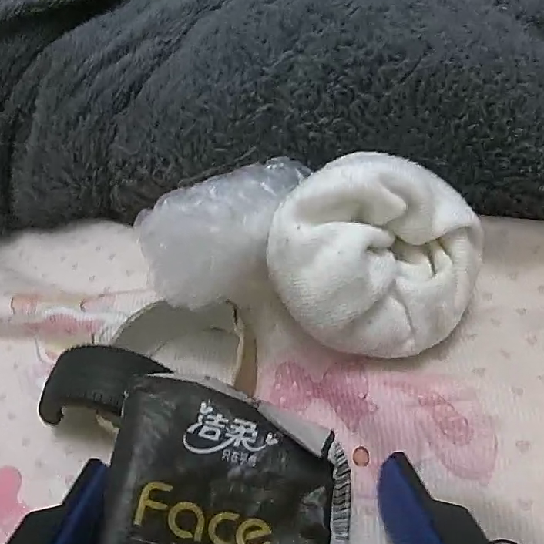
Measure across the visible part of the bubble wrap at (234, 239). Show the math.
Physical span ≈ 3.7 cm
Opposite edges: (214, 176), (252, 293)
Span in pixels = √((252 - 214)² + (293 - 176)²) = 123 px
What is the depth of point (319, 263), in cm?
11.8
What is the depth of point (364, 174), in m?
0.118
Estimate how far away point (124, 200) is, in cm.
21.0
